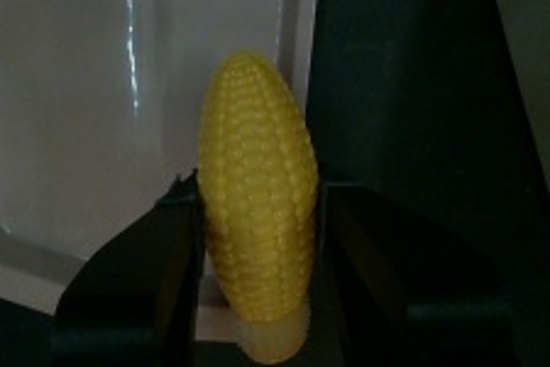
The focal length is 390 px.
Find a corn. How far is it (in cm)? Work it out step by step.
Pixel: (257, 170)
Opposite edges: (206, 207), (314, 207)
Span in pixels = 314 - 206 = 108 px
Physical span ≈ 3.2 cm
Depth = focal length * physical span / span in pixels = 390 * 3.2 / 108 = 11.6 cm
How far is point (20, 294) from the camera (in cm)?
16.8
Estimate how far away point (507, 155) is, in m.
0.151
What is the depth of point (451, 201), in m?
0.156
